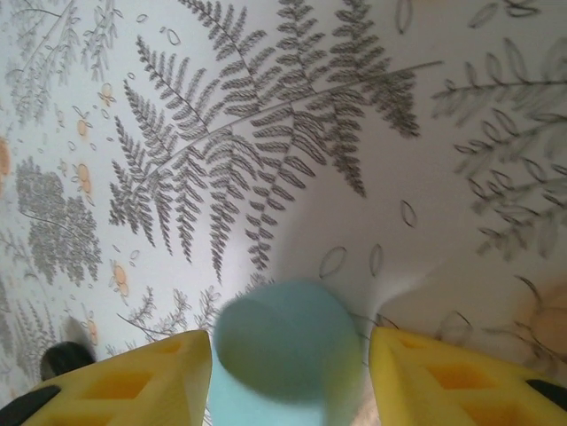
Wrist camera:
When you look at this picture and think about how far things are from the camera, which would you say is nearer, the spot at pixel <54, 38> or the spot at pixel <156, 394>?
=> The spot at pixel <156, 394>.
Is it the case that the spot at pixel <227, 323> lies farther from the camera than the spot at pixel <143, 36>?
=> No.
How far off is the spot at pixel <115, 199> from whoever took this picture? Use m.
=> 0.17 m.
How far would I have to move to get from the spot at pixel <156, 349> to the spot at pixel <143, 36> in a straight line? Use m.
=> 0.12 m.
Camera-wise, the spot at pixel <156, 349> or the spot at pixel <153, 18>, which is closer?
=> The spot at pixel <156, 349>.
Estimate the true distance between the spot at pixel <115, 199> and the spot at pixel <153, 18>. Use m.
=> 0.09 m.
